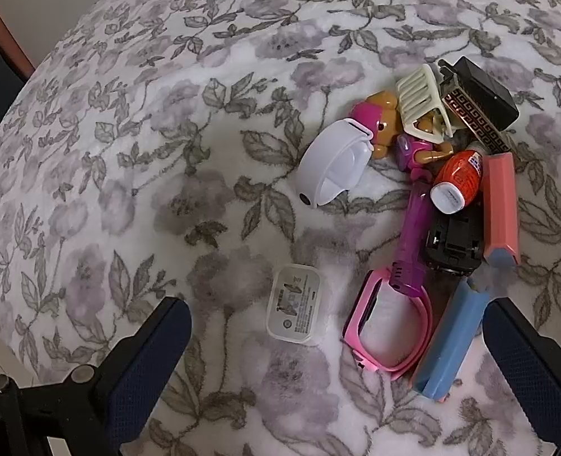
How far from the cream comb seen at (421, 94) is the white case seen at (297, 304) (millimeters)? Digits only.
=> 153
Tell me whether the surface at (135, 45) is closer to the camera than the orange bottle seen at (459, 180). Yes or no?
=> No.
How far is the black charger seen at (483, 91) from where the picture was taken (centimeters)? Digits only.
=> 19
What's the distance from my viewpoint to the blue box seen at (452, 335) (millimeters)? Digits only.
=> 153
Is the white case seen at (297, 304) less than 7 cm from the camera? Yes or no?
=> No.
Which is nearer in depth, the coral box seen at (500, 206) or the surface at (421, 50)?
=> coral box seen at (500, 206)
